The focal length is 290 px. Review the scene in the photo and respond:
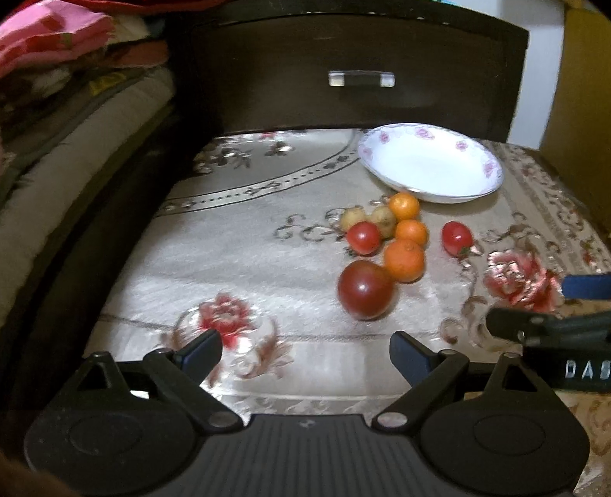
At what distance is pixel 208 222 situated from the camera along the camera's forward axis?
299 mm

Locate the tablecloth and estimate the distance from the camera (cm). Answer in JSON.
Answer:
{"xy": [241, 269], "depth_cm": 25.1}

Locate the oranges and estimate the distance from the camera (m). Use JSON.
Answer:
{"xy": [403, 259], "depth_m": 0.217}

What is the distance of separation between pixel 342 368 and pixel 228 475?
153mm

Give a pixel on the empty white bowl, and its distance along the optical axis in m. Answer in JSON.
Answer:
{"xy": [430, 168], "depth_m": 0.338}

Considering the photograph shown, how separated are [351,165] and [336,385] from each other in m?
0.28

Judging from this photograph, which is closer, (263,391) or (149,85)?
(263,391)

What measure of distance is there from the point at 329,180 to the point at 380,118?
16.6 centimetres

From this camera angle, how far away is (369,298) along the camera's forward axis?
0.19m

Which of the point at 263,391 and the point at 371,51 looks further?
the point at 371,51

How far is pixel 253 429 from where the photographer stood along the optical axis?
0.179ft

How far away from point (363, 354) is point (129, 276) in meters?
0.23

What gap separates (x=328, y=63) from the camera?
352 millimetres

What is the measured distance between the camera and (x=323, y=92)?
1.271ft

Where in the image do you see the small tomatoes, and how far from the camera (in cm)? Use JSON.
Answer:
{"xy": [457, 237], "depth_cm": 23.4}

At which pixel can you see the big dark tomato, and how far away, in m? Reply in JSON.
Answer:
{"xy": [365, 289], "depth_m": 0.189}

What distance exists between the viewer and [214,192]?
0.34 meters

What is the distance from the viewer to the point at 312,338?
0.20m

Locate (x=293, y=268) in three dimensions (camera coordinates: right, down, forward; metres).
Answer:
(-0.011, 0.017, 0.248)

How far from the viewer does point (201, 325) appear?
0.21 m

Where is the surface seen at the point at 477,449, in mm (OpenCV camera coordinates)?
(36, 41, 41)
